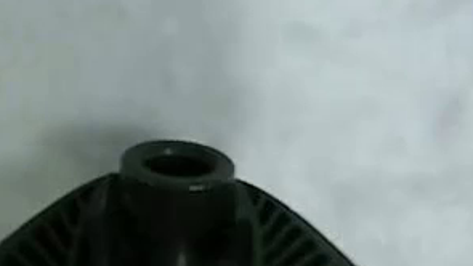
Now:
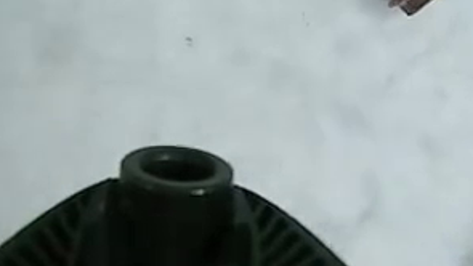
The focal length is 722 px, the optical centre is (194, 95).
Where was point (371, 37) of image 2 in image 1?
out of view
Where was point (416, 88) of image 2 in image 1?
out of view
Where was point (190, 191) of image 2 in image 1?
on the gripper
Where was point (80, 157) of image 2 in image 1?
out of view
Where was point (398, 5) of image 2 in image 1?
out of view
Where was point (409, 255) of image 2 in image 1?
out of view
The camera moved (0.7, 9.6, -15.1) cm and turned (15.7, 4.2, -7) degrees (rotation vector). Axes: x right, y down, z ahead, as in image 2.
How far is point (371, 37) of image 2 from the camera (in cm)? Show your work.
In image 1: out of view, so can't triangulate
Depth ≈ 26.3 cm
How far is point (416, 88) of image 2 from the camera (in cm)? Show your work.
In image 1: out of view, so can't triangulate
Depth ≈ 26.3 cm
